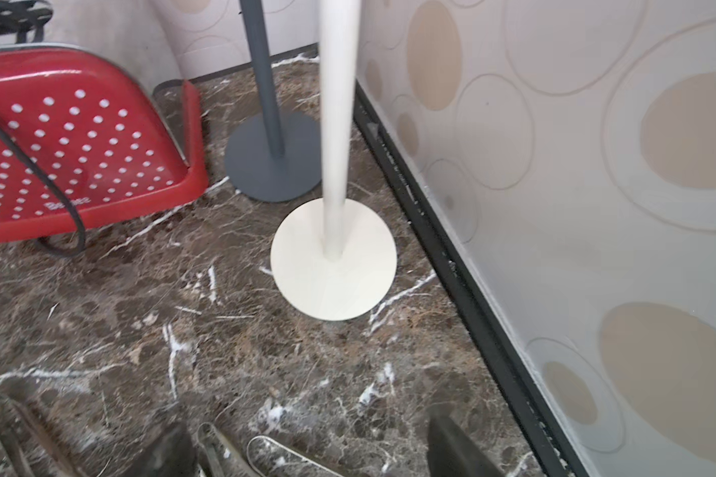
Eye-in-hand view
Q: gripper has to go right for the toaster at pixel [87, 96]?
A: no
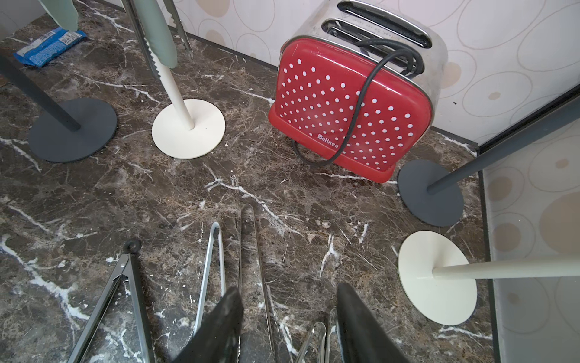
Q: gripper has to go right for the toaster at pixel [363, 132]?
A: yes
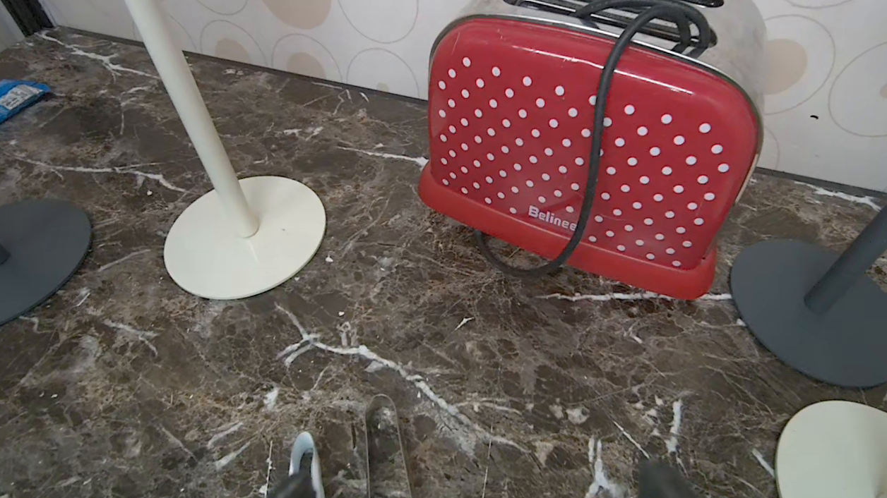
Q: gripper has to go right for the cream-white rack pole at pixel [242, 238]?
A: no
